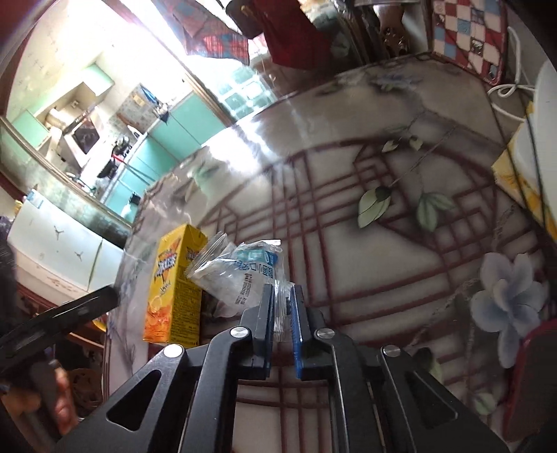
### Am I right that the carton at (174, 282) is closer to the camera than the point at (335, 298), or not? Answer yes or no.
No

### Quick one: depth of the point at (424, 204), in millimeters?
About 134 mm

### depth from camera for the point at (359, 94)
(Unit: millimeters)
About 244 mm

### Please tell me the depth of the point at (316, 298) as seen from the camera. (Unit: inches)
About 5.7 in

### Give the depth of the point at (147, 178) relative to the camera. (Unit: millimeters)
About 1924 mm

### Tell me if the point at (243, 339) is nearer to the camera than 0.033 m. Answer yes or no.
No

